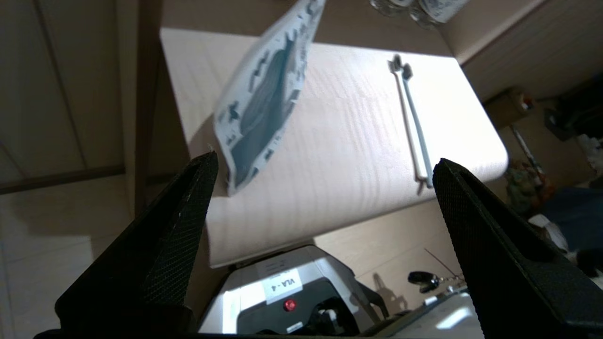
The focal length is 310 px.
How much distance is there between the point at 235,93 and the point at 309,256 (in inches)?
26.18

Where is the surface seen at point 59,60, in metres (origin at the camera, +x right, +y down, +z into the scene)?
(-0.392, -0.182, 0.491)

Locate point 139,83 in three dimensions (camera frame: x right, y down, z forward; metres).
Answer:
(-0.164, -0.091, 0.308)

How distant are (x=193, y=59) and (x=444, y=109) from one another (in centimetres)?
31.8

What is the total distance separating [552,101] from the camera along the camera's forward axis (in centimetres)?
242.1

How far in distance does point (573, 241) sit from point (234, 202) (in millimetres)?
1413

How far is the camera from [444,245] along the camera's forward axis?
1381 millimetres

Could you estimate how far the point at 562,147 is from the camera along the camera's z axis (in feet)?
7.580

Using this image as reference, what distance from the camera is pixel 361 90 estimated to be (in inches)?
13.57

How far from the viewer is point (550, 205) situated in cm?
122.5

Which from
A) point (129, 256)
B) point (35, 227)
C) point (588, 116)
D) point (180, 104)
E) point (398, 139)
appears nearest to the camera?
point (129, 256)

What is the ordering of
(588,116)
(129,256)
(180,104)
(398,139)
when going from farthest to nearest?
1. (588,116)
2. (398,139)
3. (180,104)
4. (129,256)

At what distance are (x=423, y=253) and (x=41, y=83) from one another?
4.359 ft

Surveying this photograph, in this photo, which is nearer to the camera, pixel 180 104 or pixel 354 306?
pixel 180 104

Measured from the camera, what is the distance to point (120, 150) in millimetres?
800

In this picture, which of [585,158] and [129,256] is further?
[585,158]

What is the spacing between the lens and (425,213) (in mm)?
1396

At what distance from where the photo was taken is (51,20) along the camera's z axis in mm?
429

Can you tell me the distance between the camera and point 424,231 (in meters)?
1.350

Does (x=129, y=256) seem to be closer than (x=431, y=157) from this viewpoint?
Yes

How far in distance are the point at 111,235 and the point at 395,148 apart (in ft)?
2.795

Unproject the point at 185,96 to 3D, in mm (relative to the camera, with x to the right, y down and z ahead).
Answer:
(-99, -65, 258)

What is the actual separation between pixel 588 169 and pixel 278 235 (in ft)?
10.111
